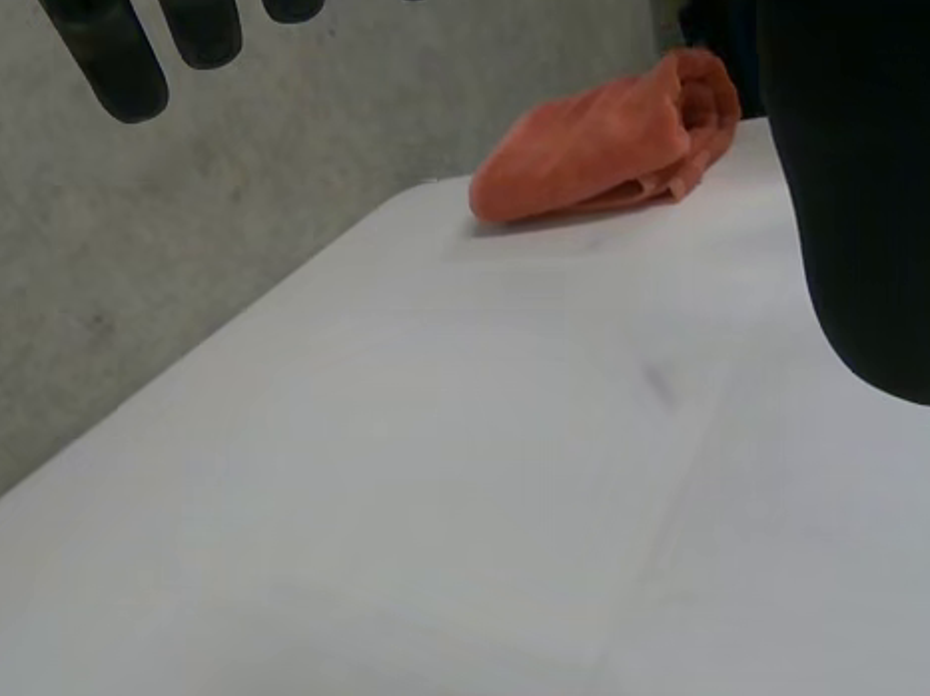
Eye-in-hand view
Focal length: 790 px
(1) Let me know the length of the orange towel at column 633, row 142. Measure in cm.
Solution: 25.4 cm
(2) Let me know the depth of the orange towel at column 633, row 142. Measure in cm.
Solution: 60.5 cm
